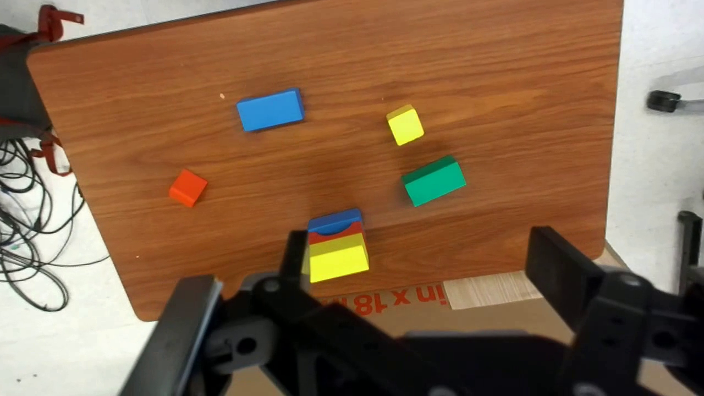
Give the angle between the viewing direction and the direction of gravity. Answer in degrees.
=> 22°
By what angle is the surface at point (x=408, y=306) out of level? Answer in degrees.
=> 84°
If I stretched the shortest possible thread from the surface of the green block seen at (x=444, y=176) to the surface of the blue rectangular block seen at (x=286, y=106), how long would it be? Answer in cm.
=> 12.3 cm
